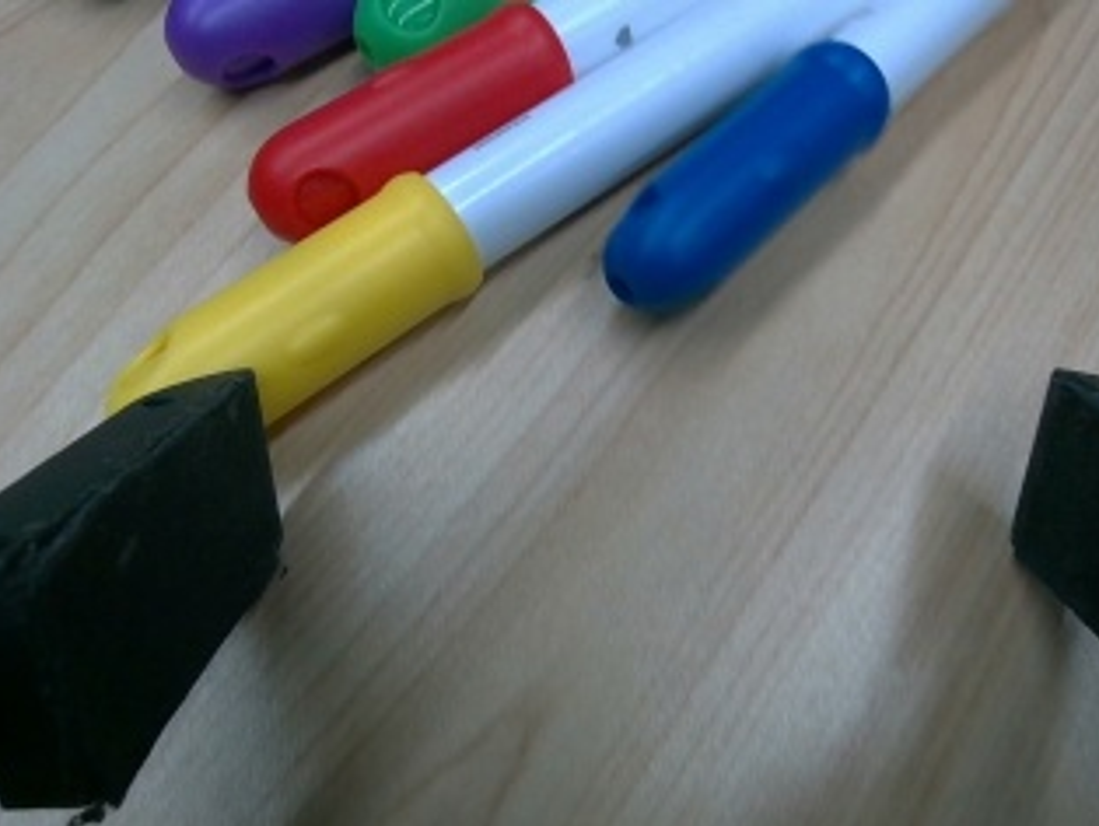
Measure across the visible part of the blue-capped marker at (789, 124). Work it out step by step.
True span ≈ 1.6 cm
Edge pixels: (756, 88), (834, 173)
Span in pixels = √((834 − 756)² + (173 − 88)²) = 115 px
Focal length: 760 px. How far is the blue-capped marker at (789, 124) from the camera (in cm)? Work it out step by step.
Distance = focal length × true span / span in pixels = 760 × 1.6 / 115 = 10.6 cm
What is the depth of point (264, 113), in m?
0.12
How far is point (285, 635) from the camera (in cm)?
9.0
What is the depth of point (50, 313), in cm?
10.6
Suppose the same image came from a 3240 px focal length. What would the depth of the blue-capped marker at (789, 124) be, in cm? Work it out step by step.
Distance = focal length × true span / span in pixels = 3240 × 1.6 / 115 = 45.1 cm
